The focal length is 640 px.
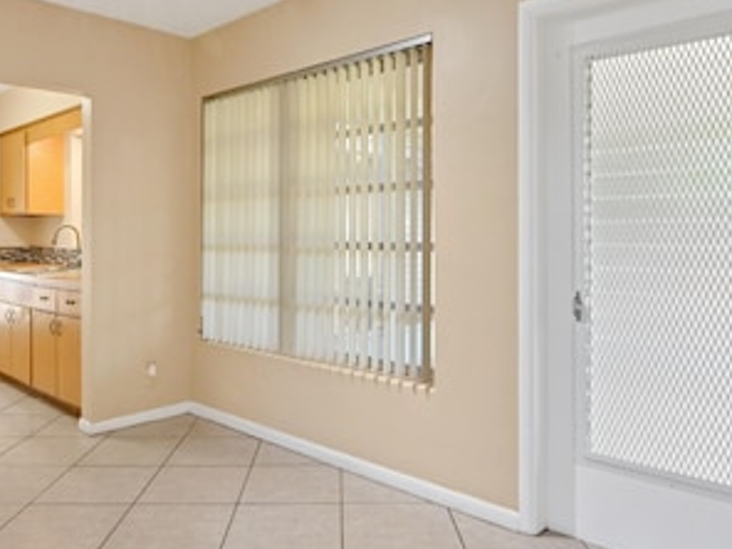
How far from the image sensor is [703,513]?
2.40 metres

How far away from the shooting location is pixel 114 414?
408 centimetres

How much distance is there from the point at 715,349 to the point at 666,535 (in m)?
0.72

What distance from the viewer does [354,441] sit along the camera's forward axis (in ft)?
11.3

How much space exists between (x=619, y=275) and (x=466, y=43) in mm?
1209

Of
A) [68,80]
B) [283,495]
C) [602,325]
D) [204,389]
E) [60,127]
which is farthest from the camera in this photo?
[60,127]

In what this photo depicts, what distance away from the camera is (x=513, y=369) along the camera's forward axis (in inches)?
109

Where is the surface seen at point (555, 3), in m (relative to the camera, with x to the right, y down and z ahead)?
(0.75, -1.09, 2.52)

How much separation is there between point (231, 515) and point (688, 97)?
2523mm

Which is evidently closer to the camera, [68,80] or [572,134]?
[572,134]

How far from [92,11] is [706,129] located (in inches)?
135

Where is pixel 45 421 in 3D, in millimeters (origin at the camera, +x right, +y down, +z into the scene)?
(-2155, 967, 4247)

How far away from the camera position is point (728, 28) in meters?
2.22

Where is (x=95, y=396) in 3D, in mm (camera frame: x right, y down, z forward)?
(-1706, 750, 3977)

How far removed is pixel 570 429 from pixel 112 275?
2.86 m

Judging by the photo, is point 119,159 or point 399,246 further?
point 119,159

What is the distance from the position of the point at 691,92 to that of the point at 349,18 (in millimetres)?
1760

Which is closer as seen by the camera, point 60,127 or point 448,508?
point 448,508

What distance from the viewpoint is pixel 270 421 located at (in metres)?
3.93

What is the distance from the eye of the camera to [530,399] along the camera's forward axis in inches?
106

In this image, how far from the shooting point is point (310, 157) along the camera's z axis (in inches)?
143

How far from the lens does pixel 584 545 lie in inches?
105

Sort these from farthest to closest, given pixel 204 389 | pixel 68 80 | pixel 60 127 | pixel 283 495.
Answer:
pixel 60 127
pixel 204 389
pixel 68 80
pixel 283 495
